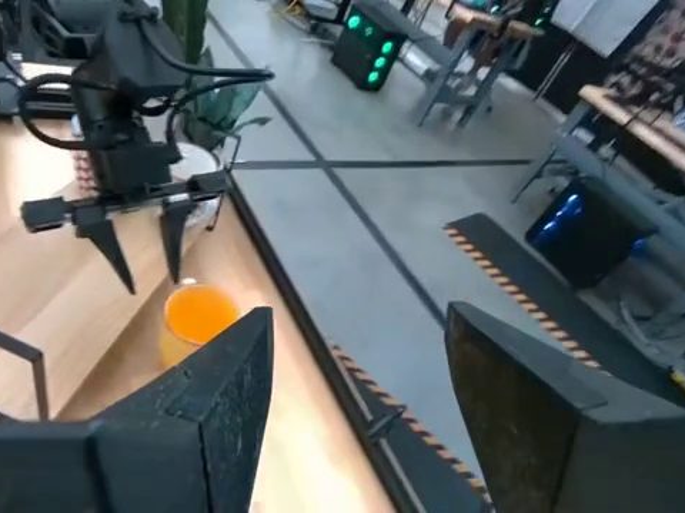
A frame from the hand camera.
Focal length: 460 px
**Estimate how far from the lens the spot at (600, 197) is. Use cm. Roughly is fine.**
239 cm.

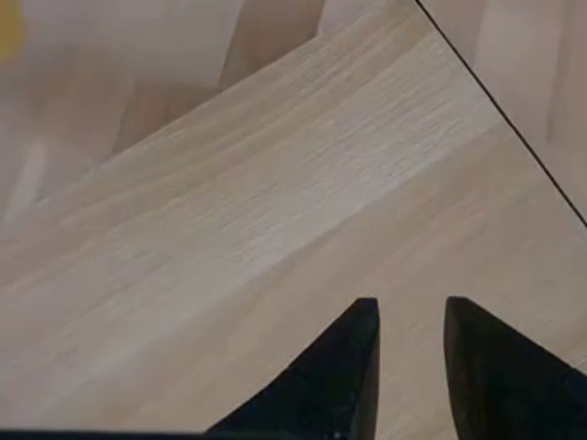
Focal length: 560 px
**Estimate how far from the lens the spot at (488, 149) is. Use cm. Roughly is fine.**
26 cm.

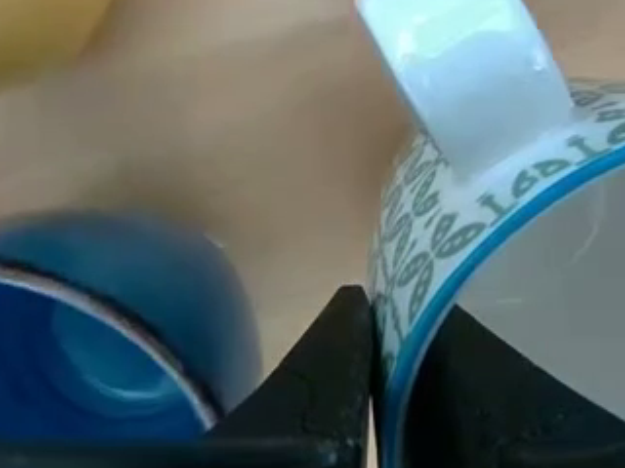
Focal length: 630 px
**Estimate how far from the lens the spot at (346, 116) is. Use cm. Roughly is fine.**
20 cm.

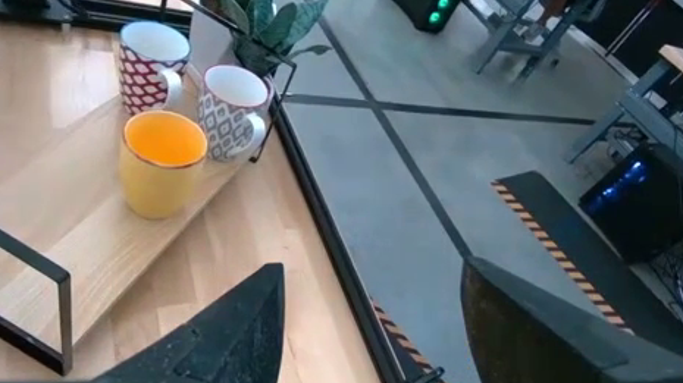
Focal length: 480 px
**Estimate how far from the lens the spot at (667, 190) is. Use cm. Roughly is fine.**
225 cm.

